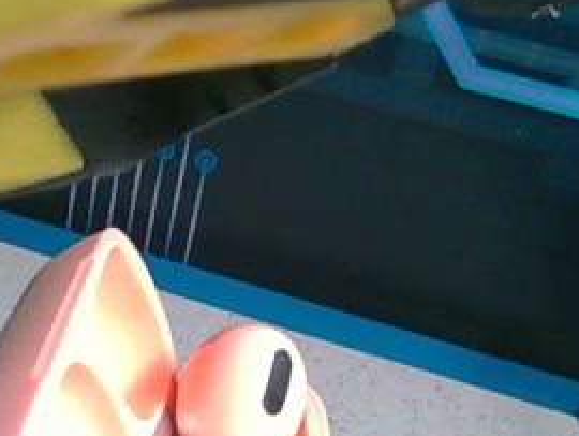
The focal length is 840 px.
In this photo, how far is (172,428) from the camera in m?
0.09

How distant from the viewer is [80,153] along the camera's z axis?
151 millimetres

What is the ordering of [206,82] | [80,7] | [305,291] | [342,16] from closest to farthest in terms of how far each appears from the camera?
[80,7], [342,16], [206,82], [305,291]

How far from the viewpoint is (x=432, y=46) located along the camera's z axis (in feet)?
2.08

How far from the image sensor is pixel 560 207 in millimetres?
659

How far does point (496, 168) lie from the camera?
65.7cm

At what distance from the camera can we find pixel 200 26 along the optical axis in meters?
0.07

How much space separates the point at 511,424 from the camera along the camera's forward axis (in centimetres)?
60.4

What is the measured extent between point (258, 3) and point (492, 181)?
619 millimetres

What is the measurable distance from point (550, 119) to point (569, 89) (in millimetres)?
25

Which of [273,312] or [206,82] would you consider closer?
[206,82]

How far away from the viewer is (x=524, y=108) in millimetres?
639

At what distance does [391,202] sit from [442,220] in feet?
0.14

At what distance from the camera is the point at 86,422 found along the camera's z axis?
7.0cm

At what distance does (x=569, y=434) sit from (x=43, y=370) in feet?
2.00

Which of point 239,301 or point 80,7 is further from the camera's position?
point 239,301

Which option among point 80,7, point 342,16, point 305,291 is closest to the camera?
point 80,7

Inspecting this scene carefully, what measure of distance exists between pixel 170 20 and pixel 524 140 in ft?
2.02

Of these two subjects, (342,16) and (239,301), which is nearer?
(342,16)

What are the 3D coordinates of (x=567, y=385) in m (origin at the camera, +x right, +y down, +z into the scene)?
(0.229, 0.140, 0.701)

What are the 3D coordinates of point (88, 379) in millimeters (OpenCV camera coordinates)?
(-18, 14, 72)

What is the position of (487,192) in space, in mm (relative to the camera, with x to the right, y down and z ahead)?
(152, -18, 664)

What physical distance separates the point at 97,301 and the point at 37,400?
0.072ft
